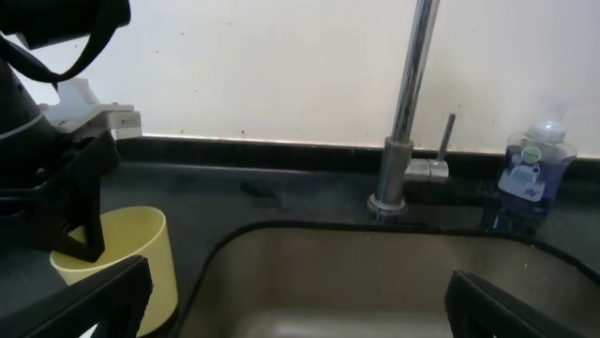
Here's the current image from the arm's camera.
how far apart the blue soap bottle at (532, 169) and the faucet at (405, 113)
I need it in millimeters. -> 222
Measure how much further back the blue soap bottle at (532, 169) is relative to the faucet at (405, 113). I need it in millimeters. -> 58
Tell me the distance between the spot at (212, 193) and the spot at (576, 217). I need it in millimeters. -> 522
Find out if the spot at (335, 247) is farther than 300 mm from the camera
True or false? -> True.
Along the viewing direction, how far away is the spot at (103, 322) (millimeters)? -> 77
What's the camera depth reading for the spot at (485, 228) (millimeters)? -> 403
